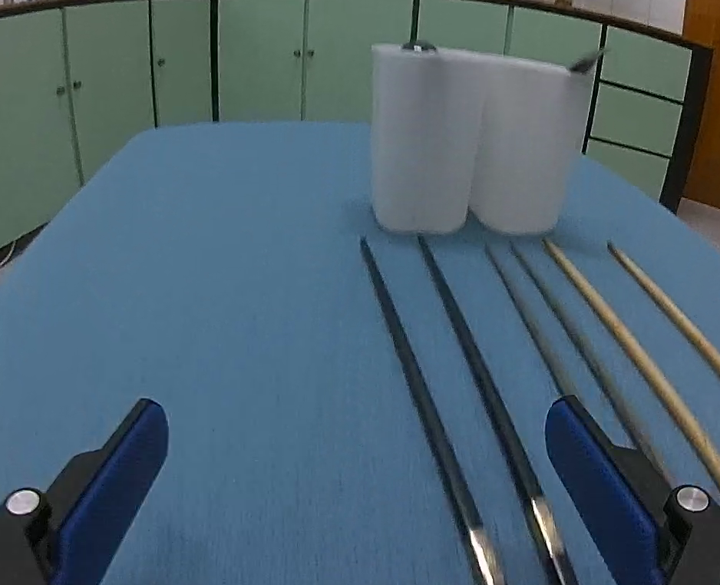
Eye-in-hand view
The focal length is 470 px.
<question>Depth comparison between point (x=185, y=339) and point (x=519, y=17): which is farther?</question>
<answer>Point (x=519, y=17).</answer>
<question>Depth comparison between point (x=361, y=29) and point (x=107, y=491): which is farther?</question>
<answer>Point (x=361, y=29).</answer>
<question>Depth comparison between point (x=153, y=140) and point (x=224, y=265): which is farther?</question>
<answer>Point (x=153, y=140).</answer>
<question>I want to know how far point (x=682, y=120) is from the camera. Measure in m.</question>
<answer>1.399 m.</answer>
